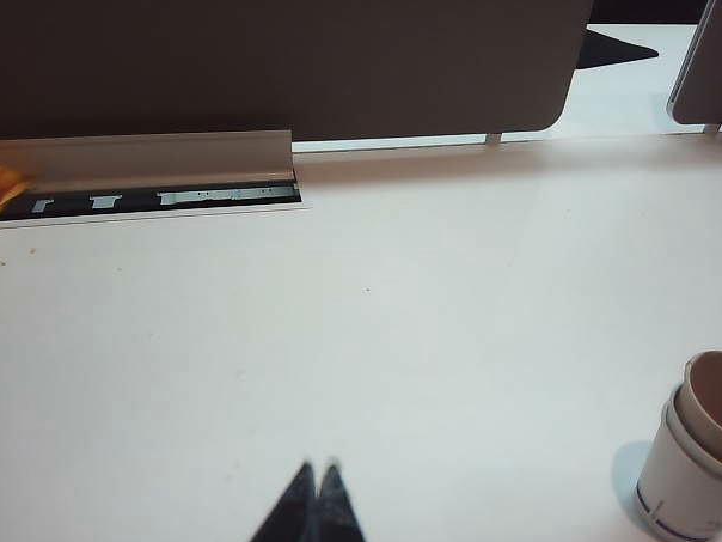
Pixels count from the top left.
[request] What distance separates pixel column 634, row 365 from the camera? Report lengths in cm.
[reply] 48 cm
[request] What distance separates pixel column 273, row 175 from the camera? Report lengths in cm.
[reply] 73 cm
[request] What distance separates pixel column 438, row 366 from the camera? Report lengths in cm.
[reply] 47 cm
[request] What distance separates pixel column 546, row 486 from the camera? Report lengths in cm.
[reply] 38 cm
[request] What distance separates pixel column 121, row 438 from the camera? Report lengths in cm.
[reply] 40 cm
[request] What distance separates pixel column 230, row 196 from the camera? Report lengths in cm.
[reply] 69 cm
